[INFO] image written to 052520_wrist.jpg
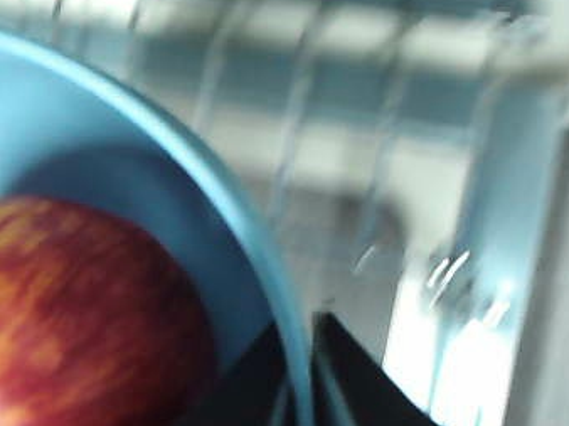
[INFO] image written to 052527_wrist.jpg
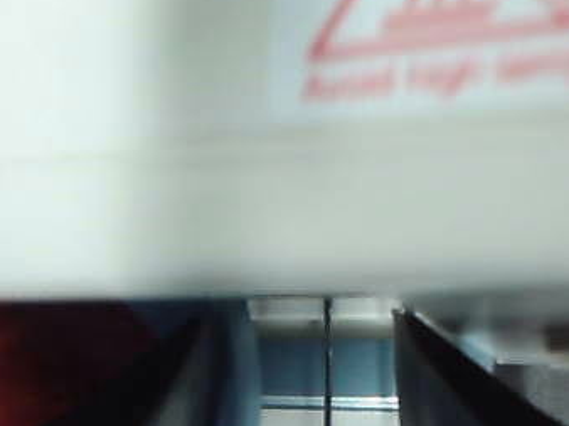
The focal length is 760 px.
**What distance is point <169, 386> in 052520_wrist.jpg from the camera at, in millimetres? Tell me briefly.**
About 128 millimeters from the camera.

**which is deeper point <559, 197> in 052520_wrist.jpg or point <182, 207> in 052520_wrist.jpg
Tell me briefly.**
Point <559, 197> in 052520_wrist.jpg sits farther back.

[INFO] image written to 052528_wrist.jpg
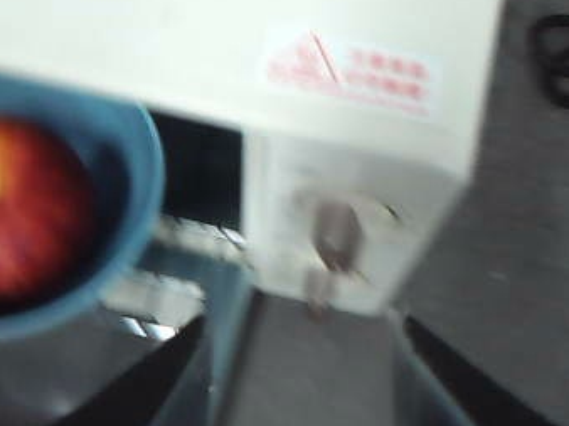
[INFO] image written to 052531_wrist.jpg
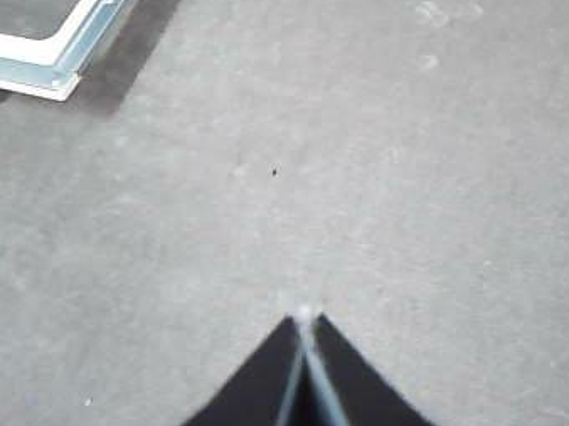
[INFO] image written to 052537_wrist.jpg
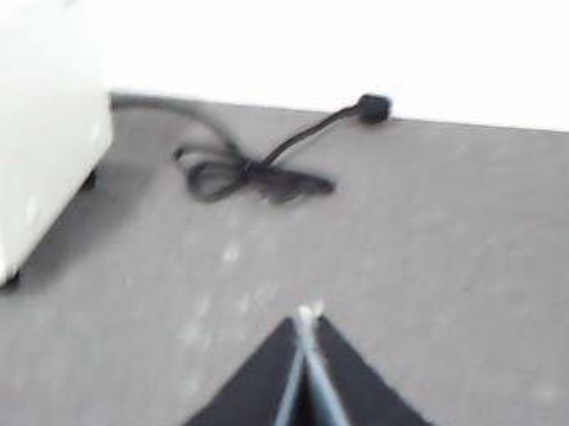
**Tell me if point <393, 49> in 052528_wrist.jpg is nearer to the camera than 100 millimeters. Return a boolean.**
false

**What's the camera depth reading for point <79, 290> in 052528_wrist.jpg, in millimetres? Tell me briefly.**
Close to 278 millimeters.

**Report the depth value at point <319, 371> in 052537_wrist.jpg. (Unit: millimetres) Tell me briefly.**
Approximately 106 millimeters.

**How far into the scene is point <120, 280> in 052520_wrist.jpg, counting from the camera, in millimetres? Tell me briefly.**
Depth: 130 millimeters.

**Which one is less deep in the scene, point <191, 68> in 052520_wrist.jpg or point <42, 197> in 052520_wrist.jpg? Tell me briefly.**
Looks like point <42, 197> in 052520_wrist.jpg.

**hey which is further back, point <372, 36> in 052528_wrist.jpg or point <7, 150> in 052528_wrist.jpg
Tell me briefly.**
The farther one is point <7, 150> in 052528_wrist.jpg.

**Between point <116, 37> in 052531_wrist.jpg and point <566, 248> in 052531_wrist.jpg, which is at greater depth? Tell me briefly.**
I'd go with point <116, 37> in 052531_wrist.jpg.

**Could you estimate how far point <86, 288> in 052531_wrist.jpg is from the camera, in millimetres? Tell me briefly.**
The camera is 443 millimeters from point <86, 288> in 052531_wrist.jpg.

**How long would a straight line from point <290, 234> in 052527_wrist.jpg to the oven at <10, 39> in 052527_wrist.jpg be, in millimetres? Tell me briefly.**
Best guess: 35 millimeters.

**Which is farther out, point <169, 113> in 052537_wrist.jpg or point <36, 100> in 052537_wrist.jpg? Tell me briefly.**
That's point <169, 113> in 052537_wrist.jpg.

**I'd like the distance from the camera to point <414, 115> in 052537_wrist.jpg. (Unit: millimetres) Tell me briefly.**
About 797 millimeters from the camera.

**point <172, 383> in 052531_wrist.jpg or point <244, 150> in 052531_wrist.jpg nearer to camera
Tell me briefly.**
The nearer one is point <172, 383> in 052531_wrist.jpg.

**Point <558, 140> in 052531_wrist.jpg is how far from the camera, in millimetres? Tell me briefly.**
Roughly 445 millimeters.

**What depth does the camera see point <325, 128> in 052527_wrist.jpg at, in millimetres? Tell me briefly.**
Around 71 millimeters.

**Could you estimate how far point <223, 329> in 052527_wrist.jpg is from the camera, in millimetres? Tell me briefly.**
Looks like 127 millimeters.

